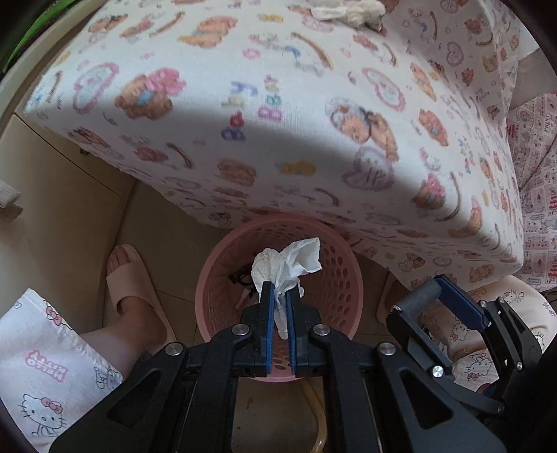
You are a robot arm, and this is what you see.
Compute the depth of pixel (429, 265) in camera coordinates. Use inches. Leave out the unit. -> 11.0
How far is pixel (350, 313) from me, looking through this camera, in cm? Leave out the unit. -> 30.3
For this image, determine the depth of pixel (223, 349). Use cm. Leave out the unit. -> 6.1
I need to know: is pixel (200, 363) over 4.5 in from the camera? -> no
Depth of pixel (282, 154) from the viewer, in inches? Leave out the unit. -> 3.4
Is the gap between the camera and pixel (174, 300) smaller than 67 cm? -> yes
